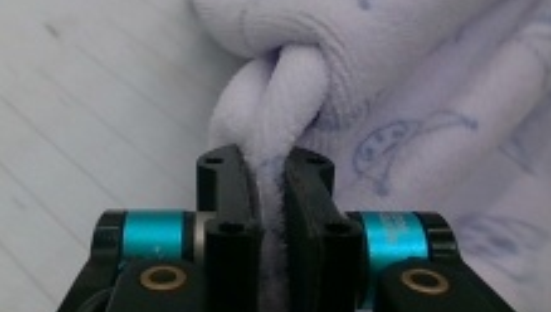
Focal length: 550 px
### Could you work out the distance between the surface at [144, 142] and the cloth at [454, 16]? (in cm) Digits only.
11.4

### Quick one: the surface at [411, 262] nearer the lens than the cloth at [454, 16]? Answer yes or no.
yes

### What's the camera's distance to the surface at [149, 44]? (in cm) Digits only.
23.2

